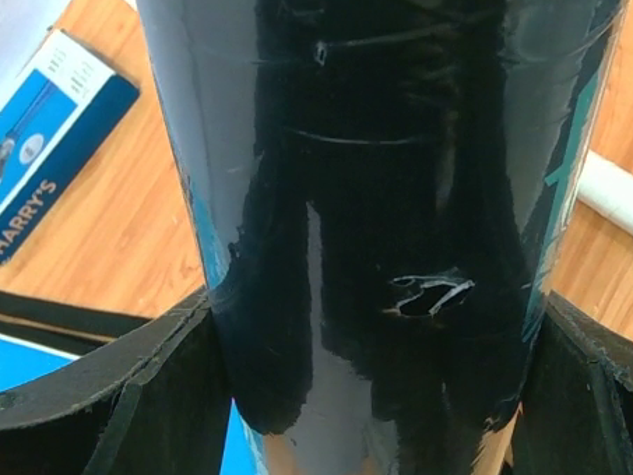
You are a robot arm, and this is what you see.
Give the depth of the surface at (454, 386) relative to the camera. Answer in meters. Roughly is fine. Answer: Roughly 0.10 m from the viewpoint.
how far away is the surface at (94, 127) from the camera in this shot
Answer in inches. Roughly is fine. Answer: About 21 in from the camera.
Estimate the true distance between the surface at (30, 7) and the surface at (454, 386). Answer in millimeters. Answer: Close to 684 mm.
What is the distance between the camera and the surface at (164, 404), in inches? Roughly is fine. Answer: Maybe 4 in.
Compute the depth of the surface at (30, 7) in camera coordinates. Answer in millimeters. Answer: Roughly 647 mm.
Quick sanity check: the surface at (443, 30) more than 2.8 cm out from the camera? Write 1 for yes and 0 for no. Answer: 1
